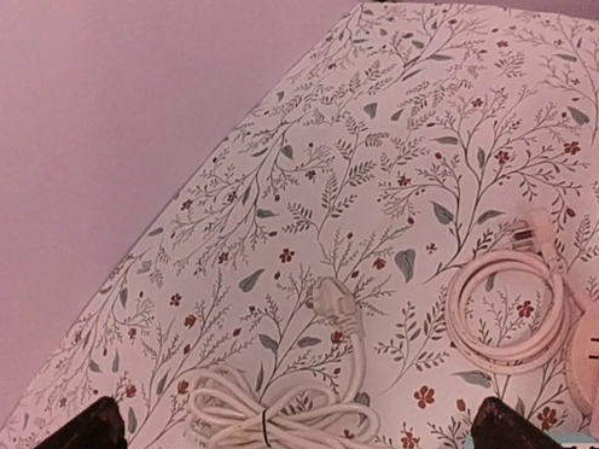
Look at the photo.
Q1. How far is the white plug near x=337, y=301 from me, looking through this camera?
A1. around 33.4 cm

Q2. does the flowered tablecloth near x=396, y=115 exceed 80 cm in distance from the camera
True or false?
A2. false

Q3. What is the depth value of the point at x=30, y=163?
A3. around 40.9 cm

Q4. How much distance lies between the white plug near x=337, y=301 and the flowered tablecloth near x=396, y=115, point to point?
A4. around 25.4 cm

